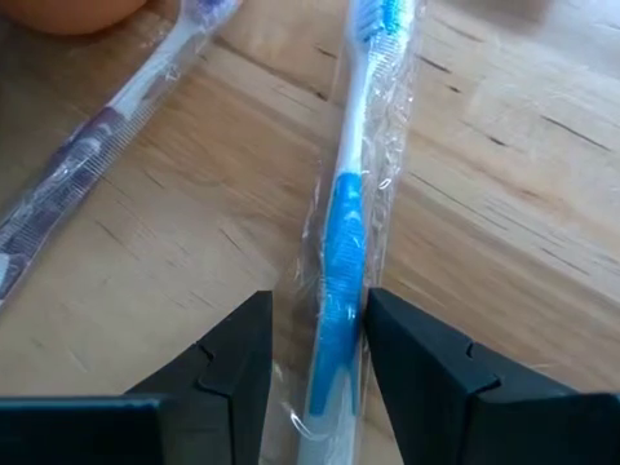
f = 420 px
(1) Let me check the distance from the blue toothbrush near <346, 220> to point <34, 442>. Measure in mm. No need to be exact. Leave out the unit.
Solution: 82
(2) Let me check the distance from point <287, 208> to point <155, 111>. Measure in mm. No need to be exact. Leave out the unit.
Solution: 50
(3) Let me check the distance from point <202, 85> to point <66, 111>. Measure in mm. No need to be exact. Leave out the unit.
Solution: 42
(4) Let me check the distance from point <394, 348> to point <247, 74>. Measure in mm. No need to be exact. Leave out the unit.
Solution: 87
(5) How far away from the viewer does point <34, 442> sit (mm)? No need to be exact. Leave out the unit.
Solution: 33
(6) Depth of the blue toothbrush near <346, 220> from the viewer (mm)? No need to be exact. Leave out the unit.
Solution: 106
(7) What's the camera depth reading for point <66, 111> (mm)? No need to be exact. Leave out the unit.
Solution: 122
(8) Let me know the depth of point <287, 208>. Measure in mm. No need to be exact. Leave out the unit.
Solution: 115
